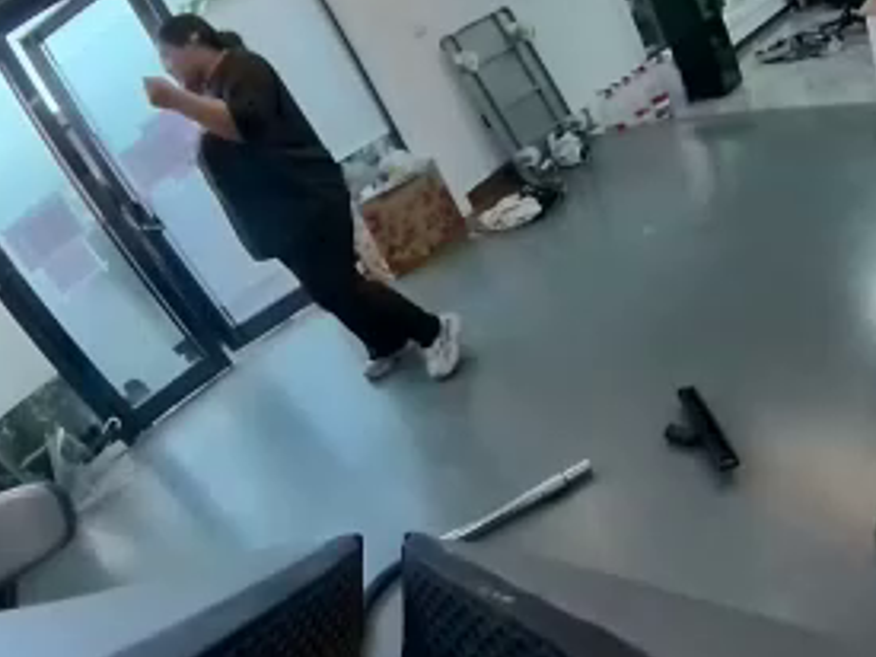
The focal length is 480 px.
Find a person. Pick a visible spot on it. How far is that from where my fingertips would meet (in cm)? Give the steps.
Where the fingertips would meet: at (359, 526), depth ≈ 10.7 cm
Person: at (288, 205), depth ≈ 148.3 cm
Forward = object depth - fingertip depth = 148.3 - 10.7 = 137.6 cm
Right of the fingertips ≈ -31.4 cm
Down from the fingertips ≈ -35.2 cm
Total distance = sqrt(forward^2 + right^2 + down^2) = sqrt(137.6^2 + (-31.4)^2 + (-35.2)^2) = 145.5 cm
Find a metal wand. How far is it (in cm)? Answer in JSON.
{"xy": [517, 505], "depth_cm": 108.2}
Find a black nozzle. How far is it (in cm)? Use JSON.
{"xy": [699, 428], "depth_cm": 97.5}
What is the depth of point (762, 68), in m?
3.45
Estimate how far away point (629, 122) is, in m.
3.39
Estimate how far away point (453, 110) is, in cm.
302.3
